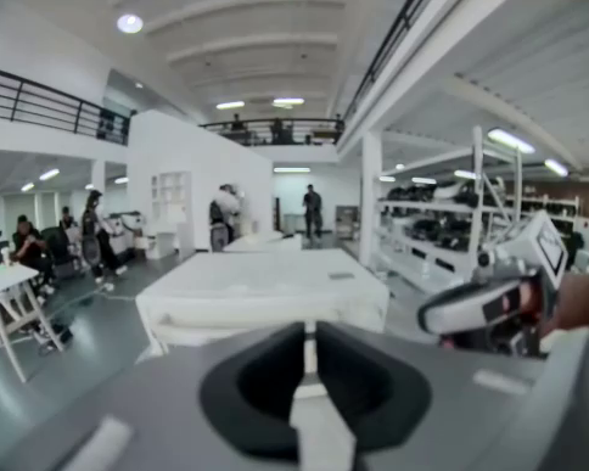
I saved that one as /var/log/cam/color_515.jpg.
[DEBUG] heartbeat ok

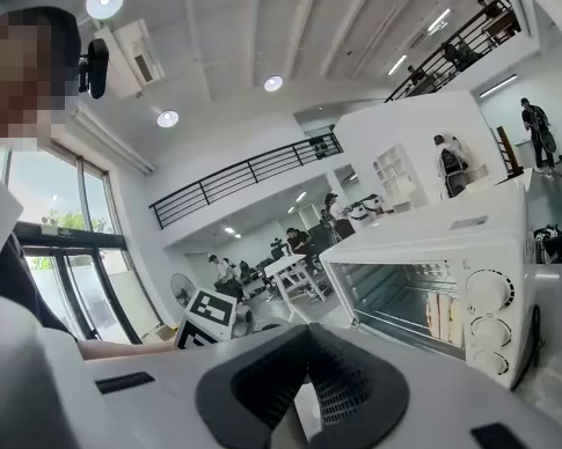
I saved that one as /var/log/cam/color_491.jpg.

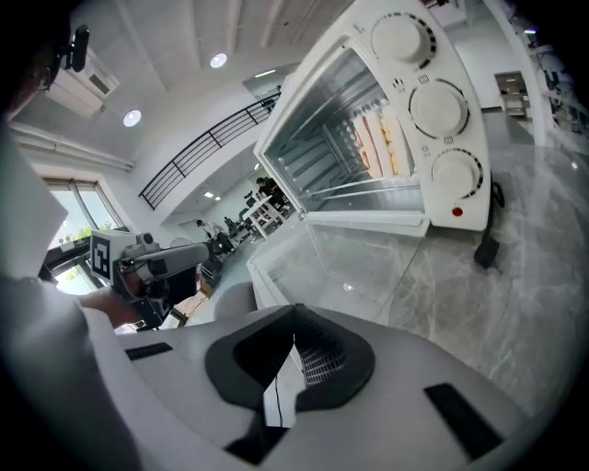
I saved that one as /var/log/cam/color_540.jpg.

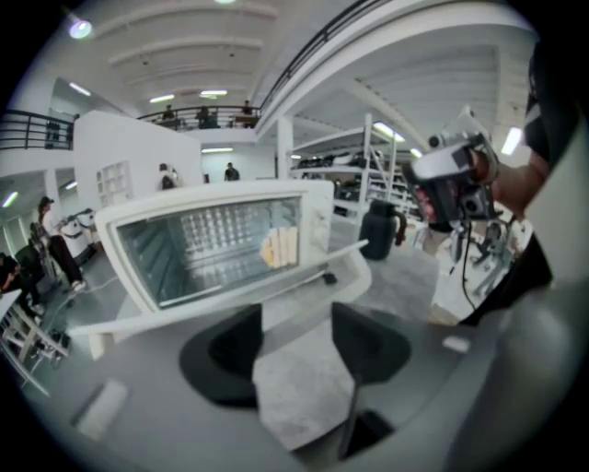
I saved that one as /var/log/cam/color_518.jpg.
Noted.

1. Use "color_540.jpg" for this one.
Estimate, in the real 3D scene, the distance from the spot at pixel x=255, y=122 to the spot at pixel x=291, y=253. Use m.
5.45 metres.
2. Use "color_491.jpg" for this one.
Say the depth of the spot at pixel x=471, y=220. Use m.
0.15 metres.
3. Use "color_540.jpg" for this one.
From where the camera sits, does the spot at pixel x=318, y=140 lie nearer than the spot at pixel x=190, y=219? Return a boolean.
True
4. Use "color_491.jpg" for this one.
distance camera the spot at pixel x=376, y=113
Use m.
3.58 metres.
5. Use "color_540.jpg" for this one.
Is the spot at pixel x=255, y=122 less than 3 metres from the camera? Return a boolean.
False
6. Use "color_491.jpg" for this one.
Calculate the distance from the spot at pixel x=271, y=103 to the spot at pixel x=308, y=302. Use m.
5.96 metres.
